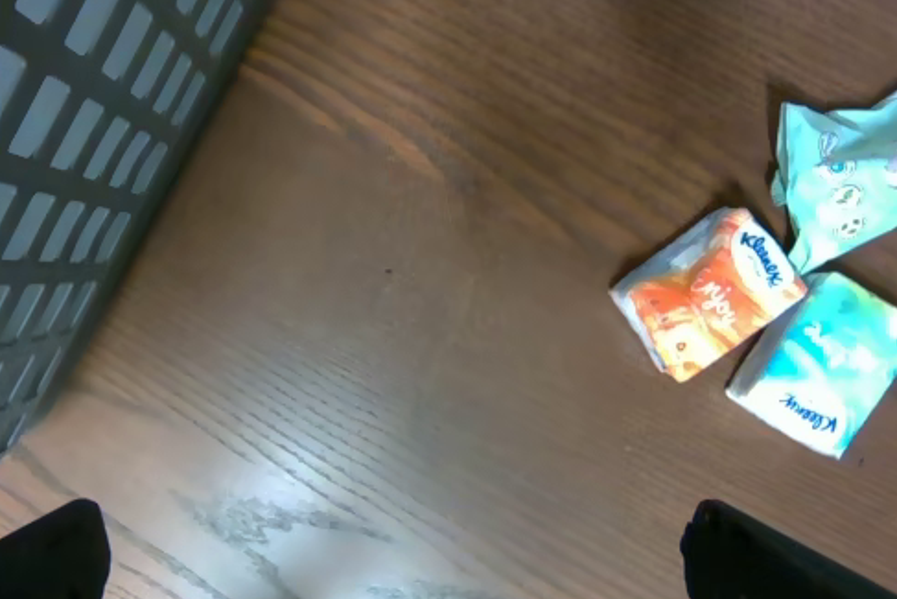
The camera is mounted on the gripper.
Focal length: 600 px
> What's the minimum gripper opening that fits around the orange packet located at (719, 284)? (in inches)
2.9
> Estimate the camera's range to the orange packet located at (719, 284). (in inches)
10.7
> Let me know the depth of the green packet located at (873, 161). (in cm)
26.1
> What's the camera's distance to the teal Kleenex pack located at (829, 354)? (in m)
0.272
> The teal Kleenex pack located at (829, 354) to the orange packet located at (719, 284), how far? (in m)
0.061
